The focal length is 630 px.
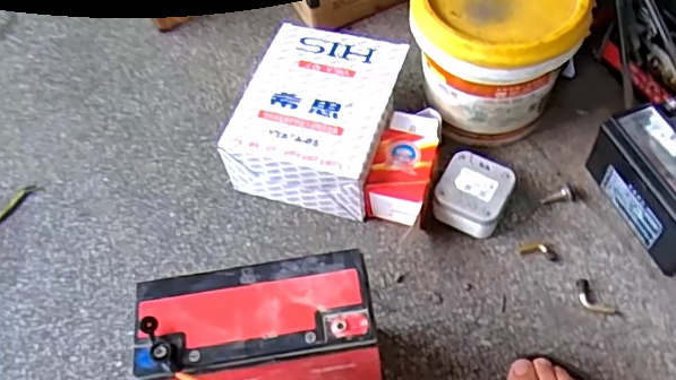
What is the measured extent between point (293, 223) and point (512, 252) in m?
0.236

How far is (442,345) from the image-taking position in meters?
0.617

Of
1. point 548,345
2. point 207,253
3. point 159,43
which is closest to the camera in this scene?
point 548,345

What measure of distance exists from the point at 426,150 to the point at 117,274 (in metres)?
0.358

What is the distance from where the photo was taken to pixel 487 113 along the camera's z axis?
0.680m

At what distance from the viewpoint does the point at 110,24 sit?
897 millimetres

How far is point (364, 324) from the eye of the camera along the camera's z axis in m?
0.460

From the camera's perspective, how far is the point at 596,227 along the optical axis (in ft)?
2.189

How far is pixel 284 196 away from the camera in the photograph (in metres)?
0.703

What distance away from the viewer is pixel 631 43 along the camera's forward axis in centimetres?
66.5

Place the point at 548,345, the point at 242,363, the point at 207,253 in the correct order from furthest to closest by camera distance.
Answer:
the point at 207,253, the point at 548,345, the point at 242,363

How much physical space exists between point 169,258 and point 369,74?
11.65 inches

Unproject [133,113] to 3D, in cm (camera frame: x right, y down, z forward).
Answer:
(-25.9, -9.7, 80.0)

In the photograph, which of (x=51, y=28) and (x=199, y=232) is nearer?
(x=199, y=232)

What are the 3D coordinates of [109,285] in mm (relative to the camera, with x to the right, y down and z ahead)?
(-245, 102, 678)

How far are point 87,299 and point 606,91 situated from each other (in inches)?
25.07

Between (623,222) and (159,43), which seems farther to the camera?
(159,43)

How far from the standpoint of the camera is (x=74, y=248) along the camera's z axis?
2.317ft

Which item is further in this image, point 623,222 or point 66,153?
point 66,153

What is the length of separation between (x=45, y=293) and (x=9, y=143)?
0.221 meters

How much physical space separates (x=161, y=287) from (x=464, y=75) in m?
0.347

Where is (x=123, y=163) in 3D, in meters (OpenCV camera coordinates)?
(-0.257, -0.032, 0.761)

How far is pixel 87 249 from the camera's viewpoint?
27.74 inches
